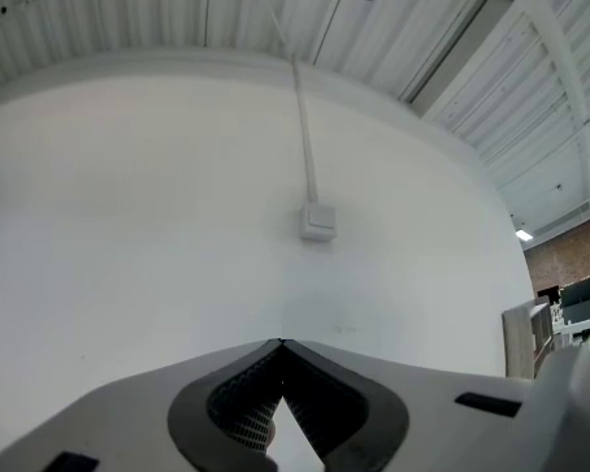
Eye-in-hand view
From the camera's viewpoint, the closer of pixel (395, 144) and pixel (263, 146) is pixel (263, 146).
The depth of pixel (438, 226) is twenty-eight inches.
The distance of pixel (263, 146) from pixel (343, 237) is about fifteen inches.
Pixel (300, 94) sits thirty-two inches from the camera.
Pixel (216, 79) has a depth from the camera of twenty-eight inches.
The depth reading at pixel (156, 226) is sixteen inches.
